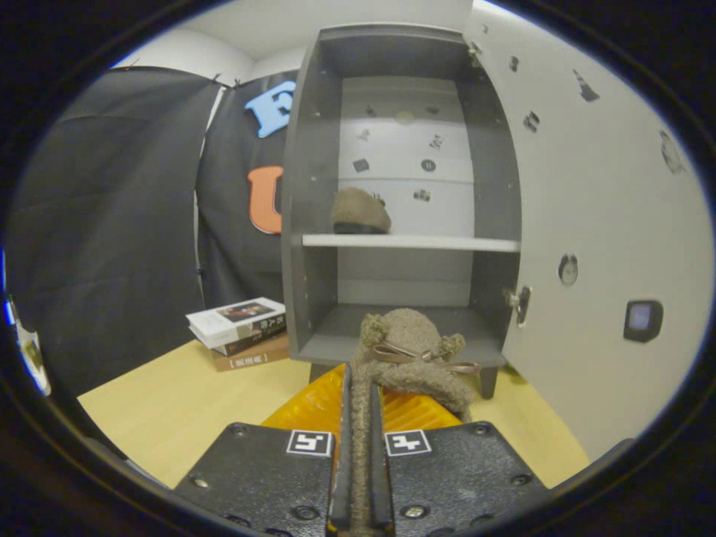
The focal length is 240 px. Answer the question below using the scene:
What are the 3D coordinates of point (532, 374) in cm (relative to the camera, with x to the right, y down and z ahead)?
(25.2, 17.4, 24.0)

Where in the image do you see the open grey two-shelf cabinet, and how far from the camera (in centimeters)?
(309,224), 41.7 centimeters

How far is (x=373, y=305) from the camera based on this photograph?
0.658 metres

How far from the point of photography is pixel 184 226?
766 millimetres

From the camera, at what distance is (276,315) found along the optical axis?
605mm

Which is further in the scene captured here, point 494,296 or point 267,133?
point 267,133

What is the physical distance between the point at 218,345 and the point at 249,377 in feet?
0.368

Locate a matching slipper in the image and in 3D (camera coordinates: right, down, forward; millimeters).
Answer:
(359, 212), at (3, -107, 388)

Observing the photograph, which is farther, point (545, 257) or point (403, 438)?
point (545, 257)

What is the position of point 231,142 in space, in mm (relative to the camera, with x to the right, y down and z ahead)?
(-544, -626, 790)

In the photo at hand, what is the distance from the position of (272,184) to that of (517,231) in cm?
81.1

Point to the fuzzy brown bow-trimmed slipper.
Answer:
(411, 356)

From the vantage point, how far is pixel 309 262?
1.426 ft

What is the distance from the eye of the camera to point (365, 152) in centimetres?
56.4

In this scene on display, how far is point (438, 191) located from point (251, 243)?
684 millimetres

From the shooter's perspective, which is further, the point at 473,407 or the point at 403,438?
the point at 473,407

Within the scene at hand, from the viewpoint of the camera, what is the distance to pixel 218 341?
18.32 inches

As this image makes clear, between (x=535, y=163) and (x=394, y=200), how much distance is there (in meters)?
0.376

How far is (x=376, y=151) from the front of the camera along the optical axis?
0.560 metres

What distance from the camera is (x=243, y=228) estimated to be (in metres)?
0.841

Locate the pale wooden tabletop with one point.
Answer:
[171, 410]
